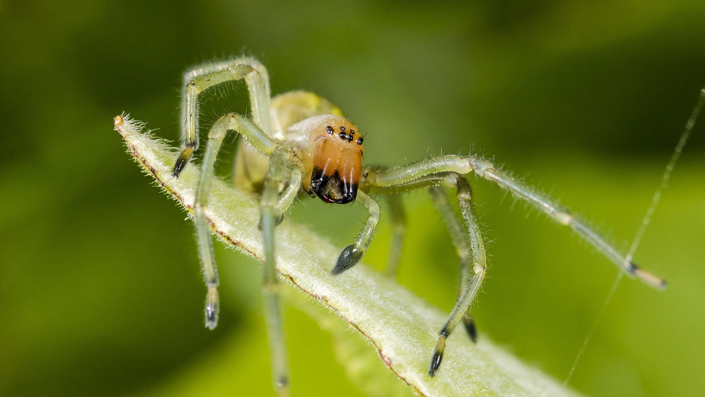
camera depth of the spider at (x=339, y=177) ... 4.3 cm
